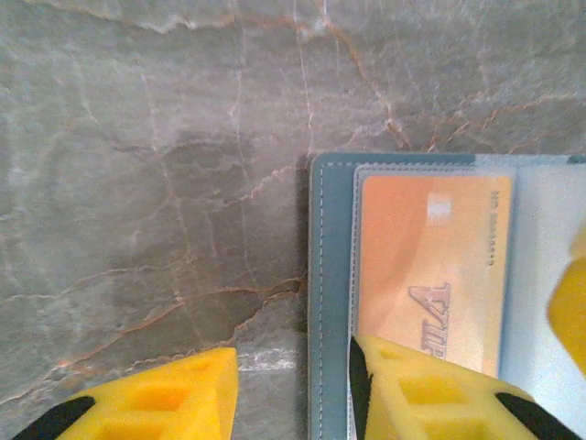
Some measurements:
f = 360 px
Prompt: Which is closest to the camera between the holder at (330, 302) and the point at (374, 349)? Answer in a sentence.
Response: Measured from the camera, the closer of the holder at (330, 302) and the point at (374, 349) is the point at (374, 349).

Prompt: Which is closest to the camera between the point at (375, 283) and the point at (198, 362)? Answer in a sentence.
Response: Measured from the camera, the closer of the point at (375, 283) and the point at (198, 362) is the point at (198, 362).

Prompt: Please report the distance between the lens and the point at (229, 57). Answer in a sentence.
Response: In this image, the depth of the point at (229, 57) is roughly 10.2 centimeters.

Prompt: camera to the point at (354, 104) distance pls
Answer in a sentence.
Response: The estimated depth of the point at (354, 104) from the camera is 11.3 centimeters.

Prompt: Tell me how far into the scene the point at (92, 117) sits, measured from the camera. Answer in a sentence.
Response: Measured from the camera, the point at (92, 117) is 9.6 centimeters away.

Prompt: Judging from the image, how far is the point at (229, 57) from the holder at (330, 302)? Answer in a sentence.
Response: The vector from the point at (229, 57) to the holder at (330, 302) has a length of 8.1 centimeters.

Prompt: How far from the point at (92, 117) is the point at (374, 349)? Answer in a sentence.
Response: A string stretched from the point at (374, 349) to the point at (92, 117) would measure 9.3 centimeters.

